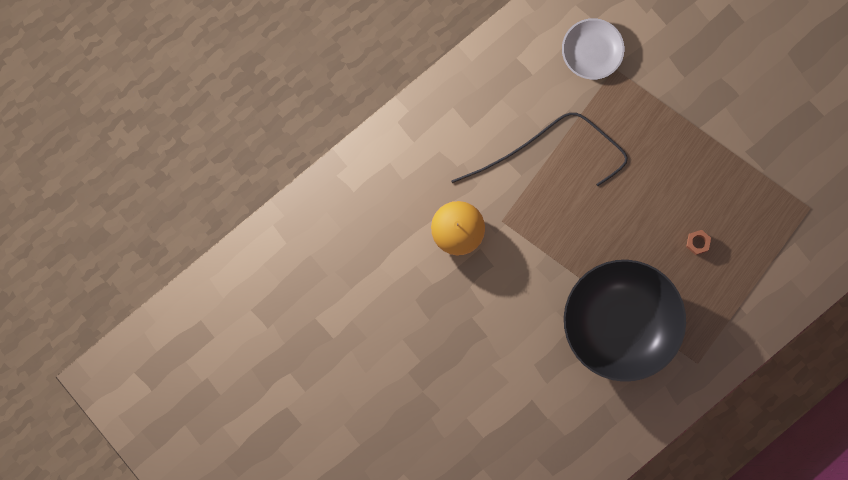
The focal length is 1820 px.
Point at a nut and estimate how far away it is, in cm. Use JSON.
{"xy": [704, 237], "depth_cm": 270.6}
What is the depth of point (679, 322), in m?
2.666
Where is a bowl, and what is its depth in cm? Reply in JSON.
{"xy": [593, 48], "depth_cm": 275.8}
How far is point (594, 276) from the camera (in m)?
2.683
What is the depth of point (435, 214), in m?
2.691
